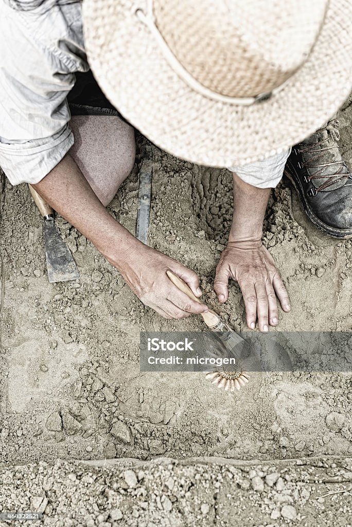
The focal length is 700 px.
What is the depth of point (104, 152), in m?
1.111
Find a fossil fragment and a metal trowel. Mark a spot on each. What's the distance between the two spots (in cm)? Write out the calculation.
Fossil fragment: at (228, 379), depth ≈ 105.6 cm
Metal trowel: at (55, 245), depth ≈ 113.5 cm
Difference across the image ≈ 34.3 cm
Depth difference = 113.5 − 105.6 = 7.9 cm
Straight-line distance = √(difference across the image² + depth difference²) = √(34.3² + 7.9²) = 35.2 cm
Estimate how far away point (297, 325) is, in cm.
109.5
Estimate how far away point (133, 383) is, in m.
1.061
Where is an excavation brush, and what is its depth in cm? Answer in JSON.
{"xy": [224, 345], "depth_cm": 107.3}
